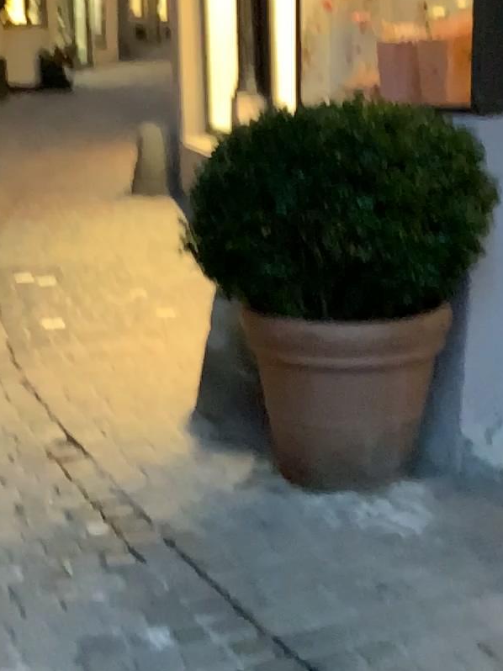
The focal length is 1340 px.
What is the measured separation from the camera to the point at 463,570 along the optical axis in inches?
123

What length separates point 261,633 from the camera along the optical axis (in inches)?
110

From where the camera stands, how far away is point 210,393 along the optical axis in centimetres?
426

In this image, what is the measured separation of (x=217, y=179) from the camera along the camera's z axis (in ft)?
10.9

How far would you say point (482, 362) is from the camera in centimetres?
376

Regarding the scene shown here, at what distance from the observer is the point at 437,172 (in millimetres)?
3353

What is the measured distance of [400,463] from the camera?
3662mm

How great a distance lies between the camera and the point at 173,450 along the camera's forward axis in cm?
391

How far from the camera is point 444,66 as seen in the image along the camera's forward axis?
12.3ft
